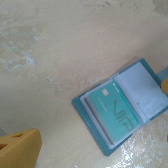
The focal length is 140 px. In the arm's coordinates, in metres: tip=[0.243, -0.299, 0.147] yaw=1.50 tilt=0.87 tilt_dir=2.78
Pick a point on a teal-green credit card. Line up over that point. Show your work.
Teal-green credit card: pixel (114, 109)
Spot straight below the gripper: (75, 133)
Offset right in the picture ≈ 0.059 m
Offset up in the picture ≈ 0.039 m
Picture right, in the arm's axes = (cos(yaw), sin(yaw)) = (cos(1.50), sin(1.50)) = (0.071, 0.997)
Picture up, in the arm's axes = (-sin(yaw), cos(yaw)) = (-0.997, 0.071)
Move = offset right · picture right + offset up · picture up = 0.059 · (0.071, 0.997) + 0.039 · (-0.997, 0.071) = (-0.035, 0.062) m
Target = tip + move = (0.243, -0.299) + (-0.035, 0.062) = (0.208, -0.237) m
Length of the move = √((-0.035)² + 0.062²) = 0.071 m
Lined up before the move (within 0.02 m)? 0.071 ≥ 0.02, so no
